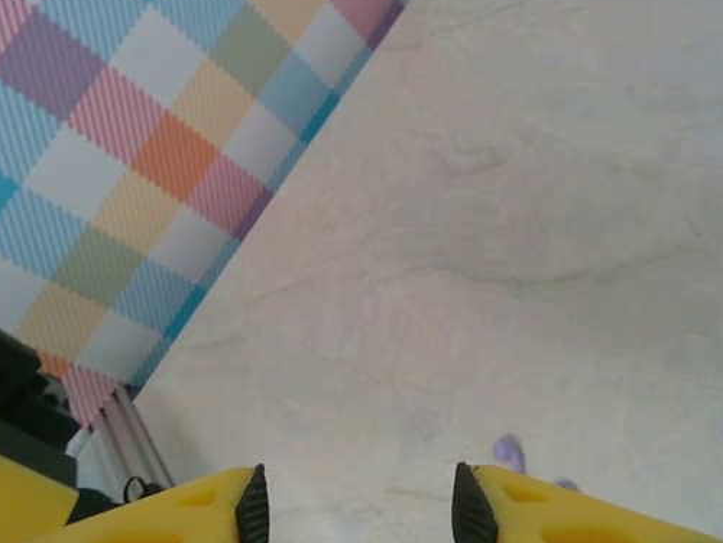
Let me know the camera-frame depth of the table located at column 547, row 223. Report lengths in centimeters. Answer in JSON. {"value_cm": 47.4}
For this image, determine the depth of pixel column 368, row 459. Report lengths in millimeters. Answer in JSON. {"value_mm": 470}
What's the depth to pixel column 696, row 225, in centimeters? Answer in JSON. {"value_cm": 39.4}
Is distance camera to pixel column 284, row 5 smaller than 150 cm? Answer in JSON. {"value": true}
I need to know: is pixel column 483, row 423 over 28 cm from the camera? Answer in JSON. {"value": true}
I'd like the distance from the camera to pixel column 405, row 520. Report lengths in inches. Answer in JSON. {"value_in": 16.7}
